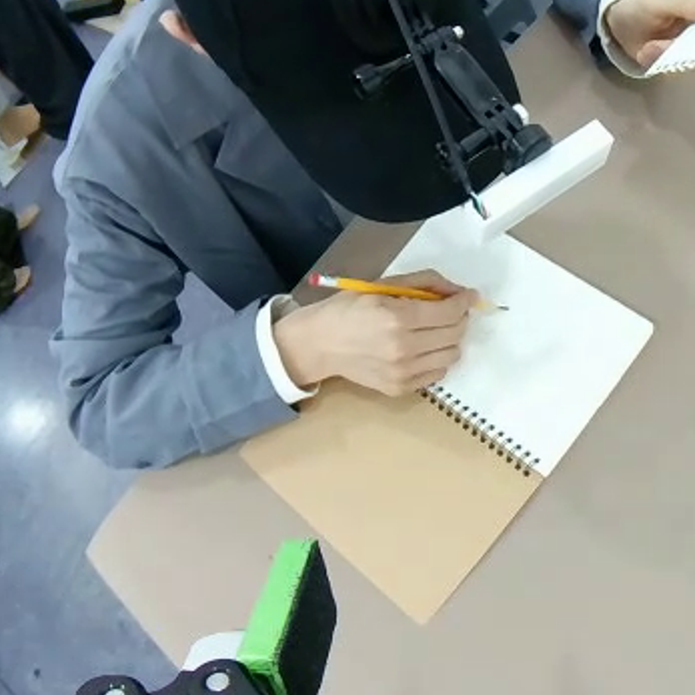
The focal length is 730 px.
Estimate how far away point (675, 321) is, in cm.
53.8
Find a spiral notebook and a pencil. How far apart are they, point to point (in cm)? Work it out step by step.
Spiral notebook: pixel (413, 481), depth ≈ 53.6 cm
Pencil: pixel (365, 285), depth ≈ 51.1 cm
Difference in the image plane ≈ 15.0 cm
Depth difference = 53.6 - 51.1 = 2.5 cm
Straight-line distance = sqrt(difference in the image plane^2 + depth difference^2) = sqrt(15.0^2 + 2.5^2) = 15.2 cm
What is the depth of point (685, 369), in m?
0.523
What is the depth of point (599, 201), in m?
0.586
